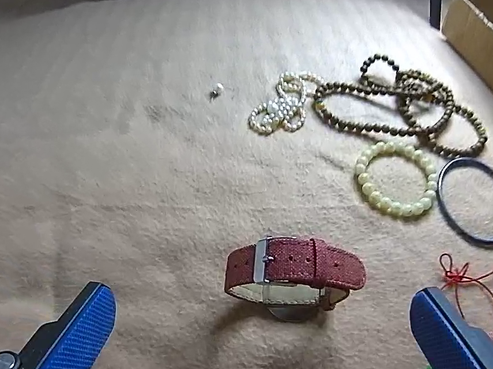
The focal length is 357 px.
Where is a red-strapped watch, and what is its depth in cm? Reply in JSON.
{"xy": [296, 278], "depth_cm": 13.8}
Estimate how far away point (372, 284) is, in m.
0.186
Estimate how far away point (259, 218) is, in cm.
20.9
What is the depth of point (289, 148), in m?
0.241
